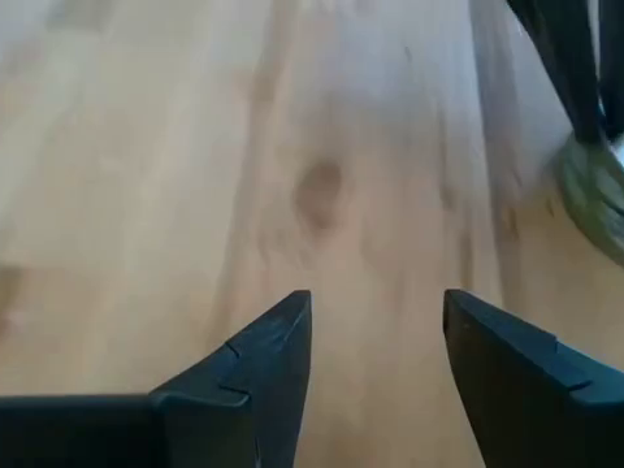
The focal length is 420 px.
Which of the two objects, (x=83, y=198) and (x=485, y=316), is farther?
(x=83, y=198)

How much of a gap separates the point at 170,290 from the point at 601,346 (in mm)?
141

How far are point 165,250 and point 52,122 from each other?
3.36 inches

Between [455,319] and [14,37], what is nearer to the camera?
[455,319]

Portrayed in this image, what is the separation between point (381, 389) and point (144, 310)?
0.267 feet

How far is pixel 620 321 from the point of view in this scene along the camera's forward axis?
0.423 feet

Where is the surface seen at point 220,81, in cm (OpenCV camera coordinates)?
(-4.0, -6.8, 19.3)

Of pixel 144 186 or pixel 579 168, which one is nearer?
pixel 579 168

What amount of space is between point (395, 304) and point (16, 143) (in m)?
0.167

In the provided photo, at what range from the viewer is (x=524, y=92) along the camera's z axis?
0.581 ft

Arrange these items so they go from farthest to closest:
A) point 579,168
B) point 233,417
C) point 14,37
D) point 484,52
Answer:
point 14,37
point 484,52
point 579,168
point 233,417

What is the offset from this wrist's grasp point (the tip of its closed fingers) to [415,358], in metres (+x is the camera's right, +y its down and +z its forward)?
(0.013, 0.019, 0.022)

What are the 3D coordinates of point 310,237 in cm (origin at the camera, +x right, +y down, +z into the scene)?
(0.0, 0.1, 15.2)

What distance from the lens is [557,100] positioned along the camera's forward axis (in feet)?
0.570

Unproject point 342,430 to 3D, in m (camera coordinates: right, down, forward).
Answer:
(0.009, 0.057, 0.122)

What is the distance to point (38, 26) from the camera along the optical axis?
8.62 inches

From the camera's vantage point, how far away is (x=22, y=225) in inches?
6.45

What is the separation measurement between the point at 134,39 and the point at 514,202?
189mm

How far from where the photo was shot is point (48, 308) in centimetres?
14.7

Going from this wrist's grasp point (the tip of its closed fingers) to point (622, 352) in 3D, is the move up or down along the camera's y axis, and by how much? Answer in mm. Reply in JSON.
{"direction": "down", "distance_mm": 18}

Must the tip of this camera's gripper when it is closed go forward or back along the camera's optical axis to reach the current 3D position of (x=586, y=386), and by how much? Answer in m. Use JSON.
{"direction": "back", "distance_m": 0.051}

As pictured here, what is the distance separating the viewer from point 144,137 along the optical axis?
180 mm

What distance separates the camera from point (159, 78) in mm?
196

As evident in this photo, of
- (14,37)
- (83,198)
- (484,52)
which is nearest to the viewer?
(83,198)

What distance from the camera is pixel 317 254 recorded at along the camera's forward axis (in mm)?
149

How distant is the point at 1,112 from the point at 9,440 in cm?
20.0

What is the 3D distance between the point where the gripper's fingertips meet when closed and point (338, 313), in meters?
0.033
